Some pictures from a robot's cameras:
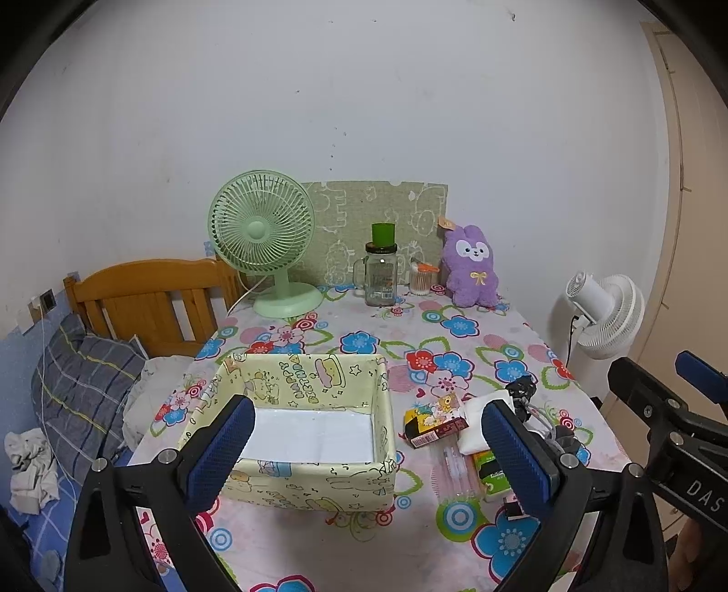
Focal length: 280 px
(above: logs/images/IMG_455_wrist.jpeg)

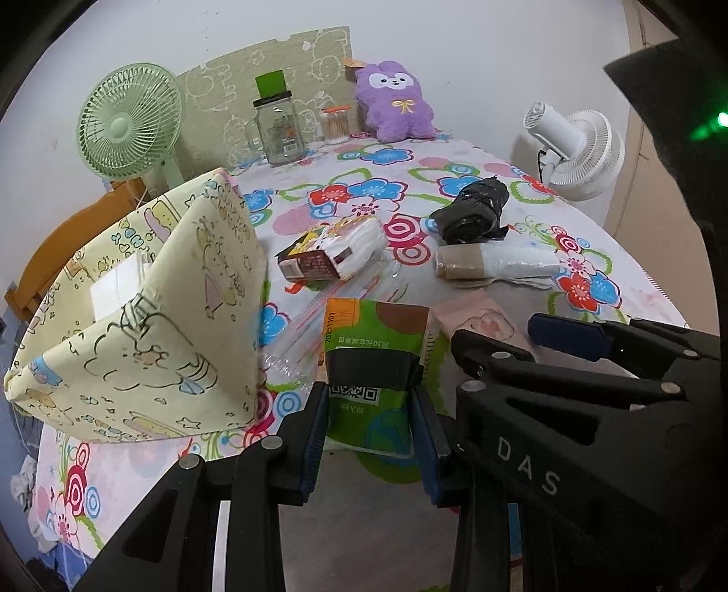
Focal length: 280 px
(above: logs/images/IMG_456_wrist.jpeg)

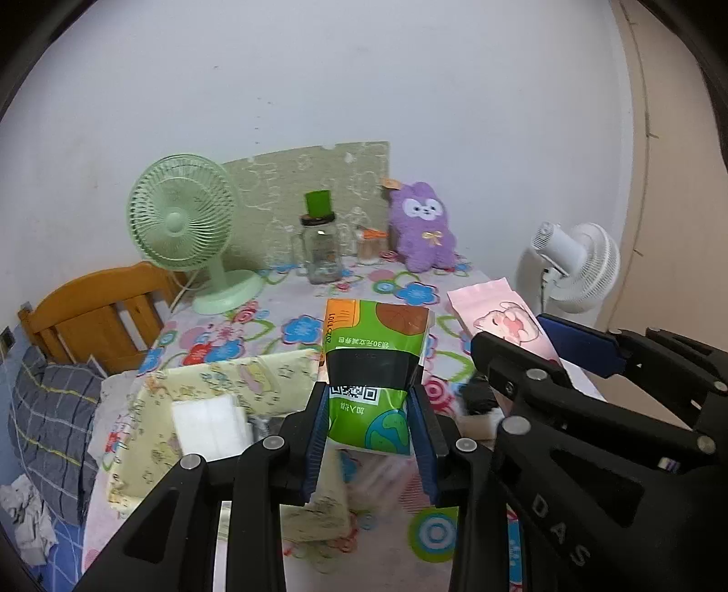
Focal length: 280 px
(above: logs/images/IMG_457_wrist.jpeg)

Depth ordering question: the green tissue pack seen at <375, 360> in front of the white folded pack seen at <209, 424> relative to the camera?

Yes

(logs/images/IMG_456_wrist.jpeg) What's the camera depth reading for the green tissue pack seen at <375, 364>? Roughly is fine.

12 cm

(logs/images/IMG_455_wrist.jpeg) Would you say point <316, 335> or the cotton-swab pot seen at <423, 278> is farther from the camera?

The cotton-swab pot seen at <423, 278>

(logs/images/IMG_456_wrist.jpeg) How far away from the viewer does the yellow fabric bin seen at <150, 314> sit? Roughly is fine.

7 cm

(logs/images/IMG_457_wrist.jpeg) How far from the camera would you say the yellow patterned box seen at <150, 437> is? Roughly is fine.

20 cm

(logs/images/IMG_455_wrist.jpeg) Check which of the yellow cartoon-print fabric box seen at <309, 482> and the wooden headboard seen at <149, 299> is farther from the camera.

The wooden headboard

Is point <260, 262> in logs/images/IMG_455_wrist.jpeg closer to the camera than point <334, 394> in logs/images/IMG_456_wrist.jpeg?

No

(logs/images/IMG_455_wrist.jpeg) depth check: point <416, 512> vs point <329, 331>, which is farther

Point <329, 331>

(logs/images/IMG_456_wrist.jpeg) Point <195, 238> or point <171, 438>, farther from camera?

Point <171, 438>

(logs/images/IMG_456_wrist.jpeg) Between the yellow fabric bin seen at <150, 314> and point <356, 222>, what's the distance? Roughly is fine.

13 cm

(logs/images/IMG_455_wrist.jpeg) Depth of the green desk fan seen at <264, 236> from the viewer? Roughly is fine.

48 cm

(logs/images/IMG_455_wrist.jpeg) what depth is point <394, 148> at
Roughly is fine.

61 cm

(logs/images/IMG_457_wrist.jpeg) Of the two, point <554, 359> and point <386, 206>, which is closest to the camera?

Point <554, 359>

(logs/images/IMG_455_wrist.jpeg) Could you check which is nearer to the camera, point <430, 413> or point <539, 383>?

Point <430, 413>

